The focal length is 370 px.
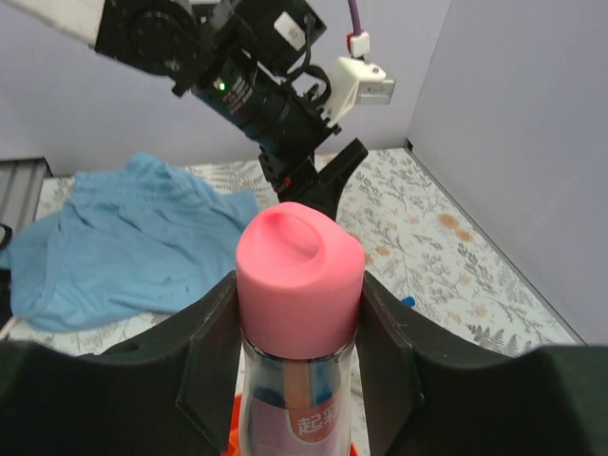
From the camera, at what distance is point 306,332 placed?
0.110 m

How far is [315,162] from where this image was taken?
75.1cm

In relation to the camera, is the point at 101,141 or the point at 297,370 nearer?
the point at 297,370

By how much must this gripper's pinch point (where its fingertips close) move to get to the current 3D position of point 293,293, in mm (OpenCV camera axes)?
(-2, -2, -46)

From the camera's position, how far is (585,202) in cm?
51.3

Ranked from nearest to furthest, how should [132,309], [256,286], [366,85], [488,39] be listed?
1. [256,286]
2. [366,85]
3. [132,309]
4. [488,39]

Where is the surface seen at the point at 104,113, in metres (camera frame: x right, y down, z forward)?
(-0.338, -0.200, 0.624)

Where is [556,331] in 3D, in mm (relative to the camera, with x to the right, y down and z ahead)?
(359, 141, 526)

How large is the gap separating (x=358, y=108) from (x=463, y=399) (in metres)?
0.790

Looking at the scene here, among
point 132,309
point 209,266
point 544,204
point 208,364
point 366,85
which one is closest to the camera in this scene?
point 208,364

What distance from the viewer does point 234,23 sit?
0.908 feet

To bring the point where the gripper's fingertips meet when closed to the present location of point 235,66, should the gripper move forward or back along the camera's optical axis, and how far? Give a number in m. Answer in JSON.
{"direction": "forward", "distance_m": 0.151}

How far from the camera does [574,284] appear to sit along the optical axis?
1.790 feet

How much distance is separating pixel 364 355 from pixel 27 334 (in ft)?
1.524

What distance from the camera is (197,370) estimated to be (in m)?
0.077

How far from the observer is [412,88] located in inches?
31.22

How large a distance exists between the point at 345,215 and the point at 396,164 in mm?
215

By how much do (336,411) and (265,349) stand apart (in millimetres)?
42

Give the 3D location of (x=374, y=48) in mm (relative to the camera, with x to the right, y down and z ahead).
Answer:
(133, -347, 702)

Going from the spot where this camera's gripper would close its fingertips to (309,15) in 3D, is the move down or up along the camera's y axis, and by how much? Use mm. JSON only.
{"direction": "up", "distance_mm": 186}

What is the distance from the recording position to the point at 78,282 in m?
0.463

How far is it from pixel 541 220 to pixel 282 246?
1.971ft

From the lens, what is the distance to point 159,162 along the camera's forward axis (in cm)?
62.8

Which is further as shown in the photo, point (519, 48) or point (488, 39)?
point (488, 39)

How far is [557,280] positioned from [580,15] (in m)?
0.370

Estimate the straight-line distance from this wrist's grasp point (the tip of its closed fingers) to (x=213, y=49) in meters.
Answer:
0.216

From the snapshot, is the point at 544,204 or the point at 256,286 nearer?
the point at 256,286
